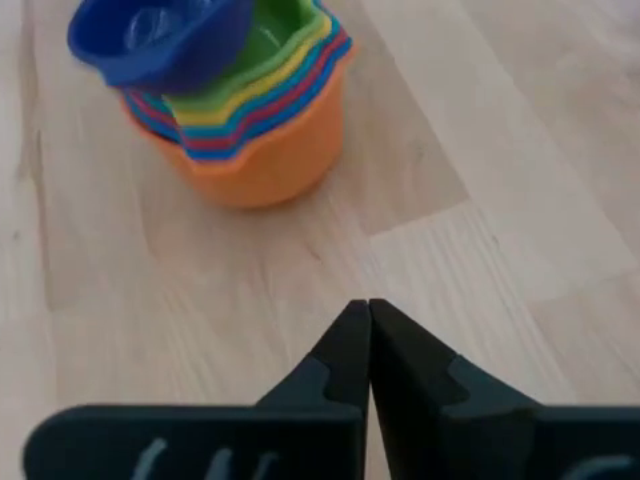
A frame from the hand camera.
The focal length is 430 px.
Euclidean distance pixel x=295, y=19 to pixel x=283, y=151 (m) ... 0.044
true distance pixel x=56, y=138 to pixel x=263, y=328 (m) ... 0.153
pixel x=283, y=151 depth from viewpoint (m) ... 0.155
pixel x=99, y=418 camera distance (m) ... 0.035
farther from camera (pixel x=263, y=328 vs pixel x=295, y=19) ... pixel x=263, y=328
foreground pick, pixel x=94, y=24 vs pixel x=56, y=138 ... pixel x=94, y=24
